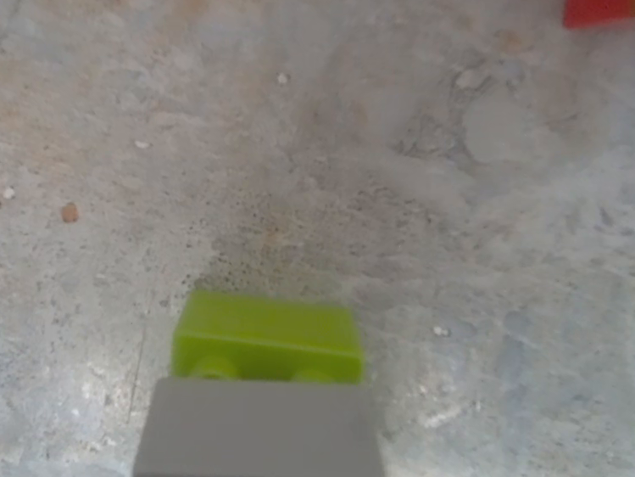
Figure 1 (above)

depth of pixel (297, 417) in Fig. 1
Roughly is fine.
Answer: 84mm
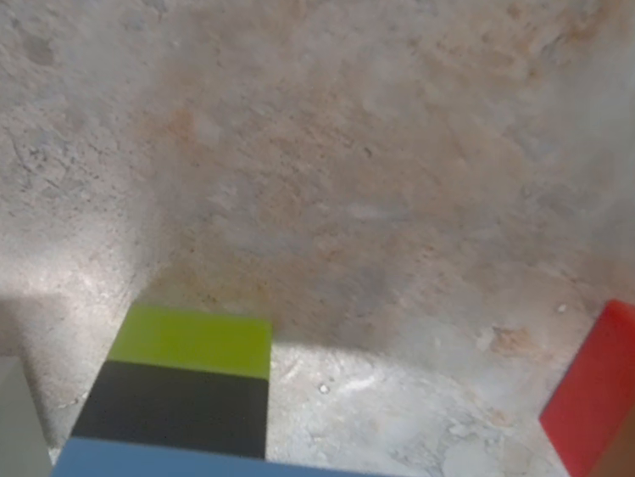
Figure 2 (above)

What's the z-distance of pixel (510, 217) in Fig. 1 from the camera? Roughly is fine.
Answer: 114mm
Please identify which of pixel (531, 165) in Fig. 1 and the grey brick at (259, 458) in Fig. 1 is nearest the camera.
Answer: the grey brick at (259, 458) in Fig. 1
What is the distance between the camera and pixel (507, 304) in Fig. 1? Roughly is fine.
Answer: 119mm
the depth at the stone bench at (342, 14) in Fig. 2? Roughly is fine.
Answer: 105mm
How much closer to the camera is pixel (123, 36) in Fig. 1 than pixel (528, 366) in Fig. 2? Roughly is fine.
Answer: 35mm
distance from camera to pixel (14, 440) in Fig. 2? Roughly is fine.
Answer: 125mm
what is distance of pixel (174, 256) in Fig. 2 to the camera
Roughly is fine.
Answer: 122mm
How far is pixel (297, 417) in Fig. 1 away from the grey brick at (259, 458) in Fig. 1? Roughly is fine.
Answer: 9mm
